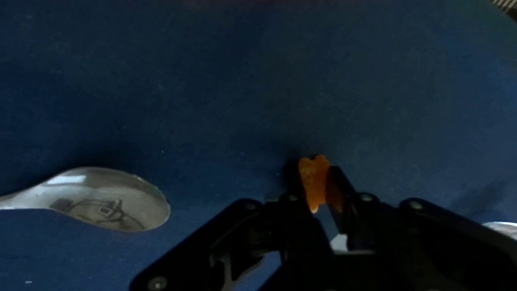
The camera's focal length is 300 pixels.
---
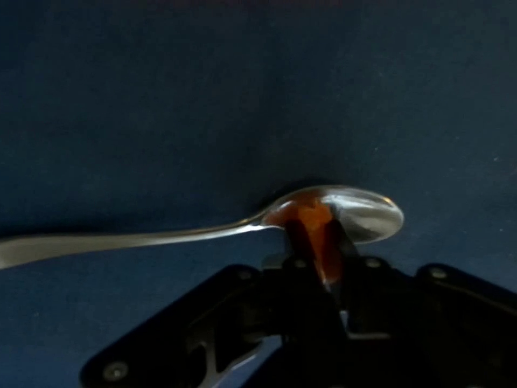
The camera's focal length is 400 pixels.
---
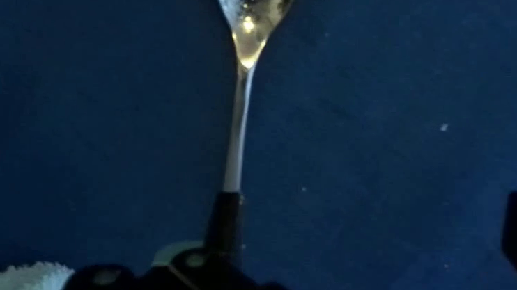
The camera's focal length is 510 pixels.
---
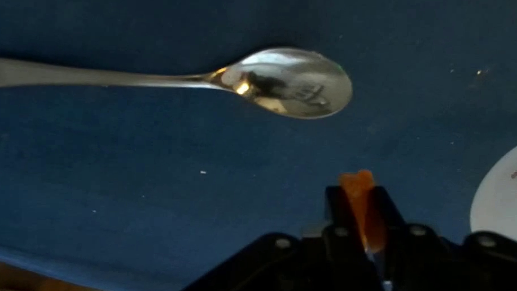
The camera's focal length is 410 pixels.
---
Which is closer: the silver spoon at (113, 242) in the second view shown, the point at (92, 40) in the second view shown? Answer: When the silver spoon at (113, 242) in the second view shown and the point at (92, 40) in the second view shown are compared by distance to the camera, the closer is the point at (92, 40) in the second view shown.
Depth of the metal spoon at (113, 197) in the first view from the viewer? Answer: The range from the camera to the metal spoon at (113, 197) in the first view is 135 millimeters.
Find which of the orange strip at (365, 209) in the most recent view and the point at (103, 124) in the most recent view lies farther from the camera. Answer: Depth comparison of the orange strip at (365, 209) in the most recent view and the point at (103, 124) in the most recent view: the farther is the point at (103, 124) in the most recent view.
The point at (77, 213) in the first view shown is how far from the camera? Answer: The estimated depth of the point at (77, 213) in the first view shown from the camera is 136 millimeters.
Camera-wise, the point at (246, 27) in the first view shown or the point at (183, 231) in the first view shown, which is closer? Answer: Comparing the point at (246, 27) in the first view shown and the point at (183, 231) in the first view shown, the smaller distance from the camera belongs to the point at (246, 27) in the first view shown.
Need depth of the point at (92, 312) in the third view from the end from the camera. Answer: The estimated depth of the point at (92, 312) in the third view from the end from the camera is 175 millimeters.
